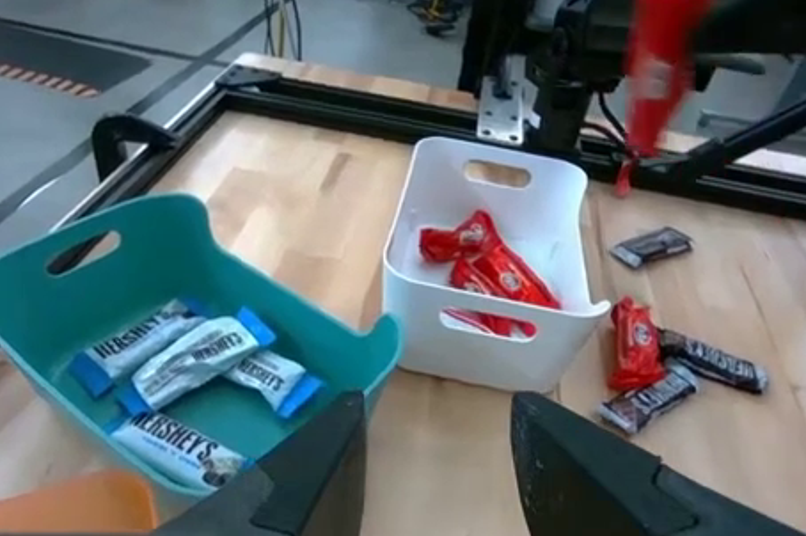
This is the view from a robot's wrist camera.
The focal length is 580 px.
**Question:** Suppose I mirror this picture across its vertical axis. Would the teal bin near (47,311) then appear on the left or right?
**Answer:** Right

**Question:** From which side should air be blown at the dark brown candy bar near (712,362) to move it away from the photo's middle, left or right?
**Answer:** Left

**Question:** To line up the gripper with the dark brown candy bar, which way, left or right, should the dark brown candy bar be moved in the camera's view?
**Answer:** Left

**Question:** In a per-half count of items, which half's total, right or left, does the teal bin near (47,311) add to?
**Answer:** Left

